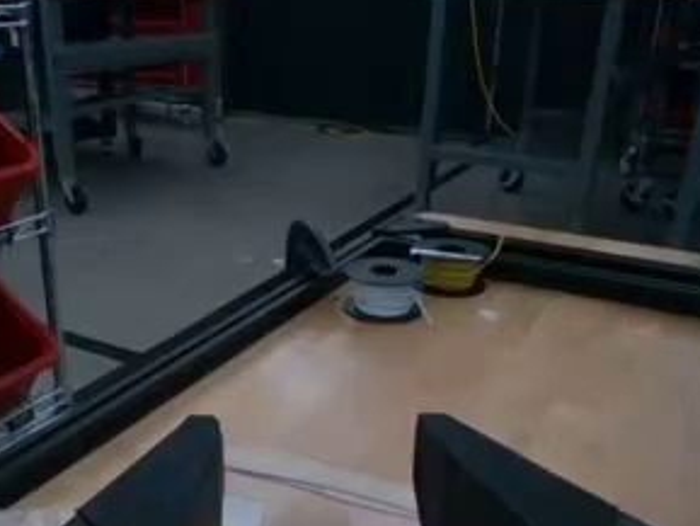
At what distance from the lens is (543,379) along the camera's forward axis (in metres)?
0.557

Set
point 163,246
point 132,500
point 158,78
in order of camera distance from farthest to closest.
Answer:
point 158,78, point 163,246, point 132,500

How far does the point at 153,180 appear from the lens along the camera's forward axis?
148.79 inches

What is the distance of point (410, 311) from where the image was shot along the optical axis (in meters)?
0.651

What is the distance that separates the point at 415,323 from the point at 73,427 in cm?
29.8

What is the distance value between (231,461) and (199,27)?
373.1 centimetres

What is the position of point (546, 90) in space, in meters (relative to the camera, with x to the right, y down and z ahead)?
(0.926, -0.820, 3.968)

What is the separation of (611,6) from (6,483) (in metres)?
2.792

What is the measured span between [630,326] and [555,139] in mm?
3000

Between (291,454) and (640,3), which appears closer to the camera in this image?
(291,454)

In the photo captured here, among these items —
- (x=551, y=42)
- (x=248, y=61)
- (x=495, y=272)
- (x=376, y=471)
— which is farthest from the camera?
(x=248, y=61)

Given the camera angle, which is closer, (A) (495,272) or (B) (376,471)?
(B) (376,471)

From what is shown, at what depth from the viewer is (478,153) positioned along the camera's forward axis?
127.11 inches

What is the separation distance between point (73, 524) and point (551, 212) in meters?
3.454

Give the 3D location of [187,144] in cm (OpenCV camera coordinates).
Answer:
(-95.7, -69.0, 456.0)

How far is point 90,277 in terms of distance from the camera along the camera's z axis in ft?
8.509

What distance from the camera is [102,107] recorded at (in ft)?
12.161

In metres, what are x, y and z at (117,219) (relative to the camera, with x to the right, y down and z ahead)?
(-0.981, -0.183, 3.229)

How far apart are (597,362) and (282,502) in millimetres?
285

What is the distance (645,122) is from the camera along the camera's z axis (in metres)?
3.418

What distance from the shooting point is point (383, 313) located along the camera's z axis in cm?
63.7

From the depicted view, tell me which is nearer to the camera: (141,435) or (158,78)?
(141,435)

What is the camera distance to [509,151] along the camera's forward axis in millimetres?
3304
